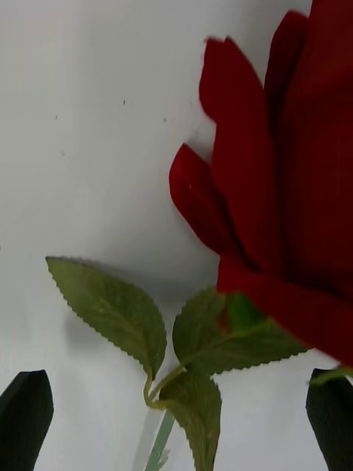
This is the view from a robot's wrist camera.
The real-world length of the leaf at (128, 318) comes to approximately 5 cm.
